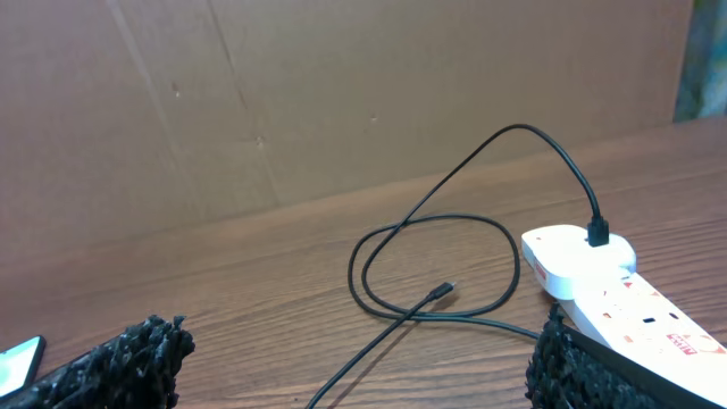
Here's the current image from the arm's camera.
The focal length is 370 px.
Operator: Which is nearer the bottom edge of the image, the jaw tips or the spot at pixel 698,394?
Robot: the spot at pixel 698,394
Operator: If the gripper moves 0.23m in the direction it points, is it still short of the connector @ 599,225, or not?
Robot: no
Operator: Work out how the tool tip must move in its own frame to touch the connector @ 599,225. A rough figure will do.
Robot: right by 0.18m, down by 0.06m, forward by 0.18m
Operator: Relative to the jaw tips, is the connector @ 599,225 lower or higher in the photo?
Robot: higher
